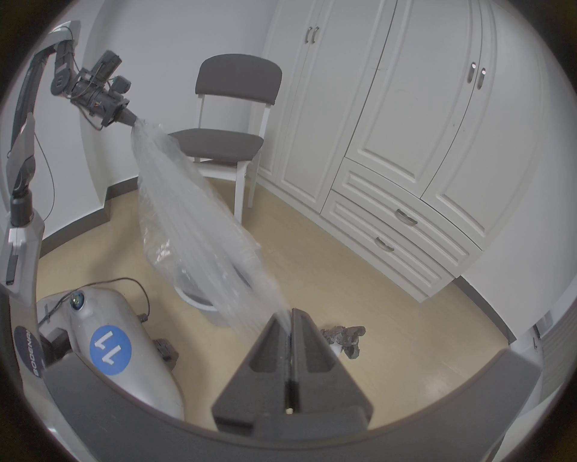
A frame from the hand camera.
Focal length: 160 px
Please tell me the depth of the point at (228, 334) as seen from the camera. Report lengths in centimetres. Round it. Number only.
43
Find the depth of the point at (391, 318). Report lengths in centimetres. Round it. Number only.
58
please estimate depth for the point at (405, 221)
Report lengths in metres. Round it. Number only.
0.61
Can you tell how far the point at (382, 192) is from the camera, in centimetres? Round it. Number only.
64
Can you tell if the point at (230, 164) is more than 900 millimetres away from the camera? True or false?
false
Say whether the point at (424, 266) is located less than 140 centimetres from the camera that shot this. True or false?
true
